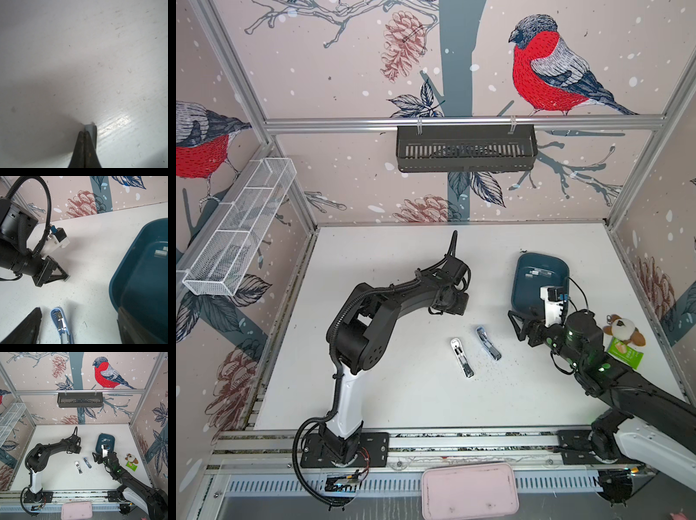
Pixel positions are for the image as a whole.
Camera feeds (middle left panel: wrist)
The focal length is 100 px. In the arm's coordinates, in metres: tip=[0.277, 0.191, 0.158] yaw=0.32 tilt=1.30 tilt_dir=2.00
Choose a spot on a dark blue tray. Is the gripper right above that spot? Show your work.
Dark blue tray: at (135, 264)
Where the gripper would land: (106, 338)
Offset right in the image ~ 0.106 m
Offset up in the image ~ 0.132 m
Image right, in the arm's axes = (cos(yaw), sin(yaw)) = (cos(0.32), sin(0.32)) = (0.949, 0.315)
Image up, in the arm's axes = (-sin(yaw), cos(yaw)) = (-0.315, 0.949)
Move = offset right * image right + offset up * image up = 0.106 * (0.949, 0.315) + 0.132 * (-0.315, 0.949) = (0.059, 0.159) m
New position = tip + move = (0.277, 0.191) + (0.059, 0.159) = (0.336, 0.350) m
Distance to move = sqrt(0.059**2 + 0.159**2) = 0.170 m
Lined up (within 0.02 m)? 0.170 >= 0.02, so no
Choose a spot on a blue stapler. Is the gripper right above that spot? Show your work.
Blue stapler: at (59, 322)
Where the gripper would land: (106, 338)
Offset right in the image ~ -0.092 m
Offset up in the image ~ 0.028 m
Image right, in the arm's axes = (cos(yaw), sin(yaw)) = (cos(0.32), sin(0.32)) = (0.949, 0.315)
Image up, in the arm's axes = (-sin(yaw), cos(yaw)) = (-0.315, 0.949)
Move = offset right * image right + offset up * image up = -0.092 * (0.949, 0.315) + 0.028 * (-0.315, 0.949) = (-0.096, -0.002) m
New position = tip + move = (0.277, 0.191) + (-0.096, -0.002) = (0.181, 0.189) m
Distance to move = sqrt((-0.096)**2 + (-0.002)**2) = 0.096 m
Lined up (within 0.02 m)? 0.096 >= 0.02, so no
